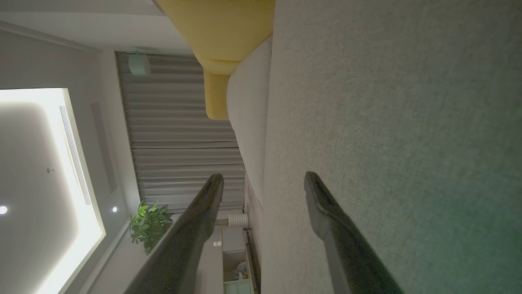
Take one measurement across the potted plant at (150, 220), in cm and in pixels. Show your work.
Real size ≈ 63.4 cm
Endpoints: (135, 242), (159, 208)
Size in pixels = √((159 - 135)² + (242 - 208)²) = 42 px
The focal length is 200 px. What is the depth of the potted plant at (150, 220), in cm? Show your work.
Depth = focal length · real size / size in pixels = 200 · 63.4 / 42 = 301.9 cm
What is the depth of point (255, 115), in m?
0.65
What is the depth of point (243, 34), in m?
0.71
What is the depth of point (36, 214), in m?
1.96
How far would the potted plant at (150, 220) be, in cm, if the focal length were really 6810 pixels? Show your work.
Depth = focal length · real size / size in pixels = 6810 · 63.4 / 42 = 10279.9 cm
